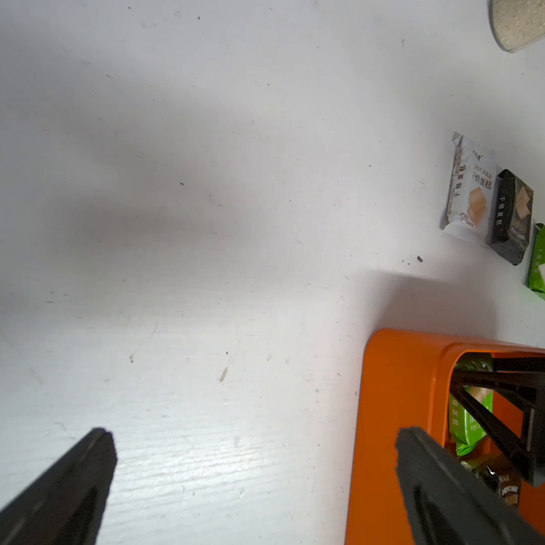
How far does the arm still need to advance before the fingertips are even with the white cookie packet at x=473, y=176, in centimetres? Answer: 21.2 cm forward.
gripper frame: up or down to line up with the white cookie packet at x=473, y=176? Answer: It's up in the gripper's frame.
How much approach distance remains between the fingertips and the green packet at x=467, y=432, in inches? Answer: The green packet at x=467, y=432: 3.7 in.
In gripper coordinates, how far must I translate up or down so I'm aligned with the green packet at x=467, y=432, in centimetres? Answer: You'd move 12.4 cm down.
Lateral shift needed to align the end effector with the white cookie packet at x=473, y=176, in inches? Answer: 7.5 in to the right.
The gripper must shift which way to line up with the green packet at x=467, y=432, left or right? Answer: I'm going with right.
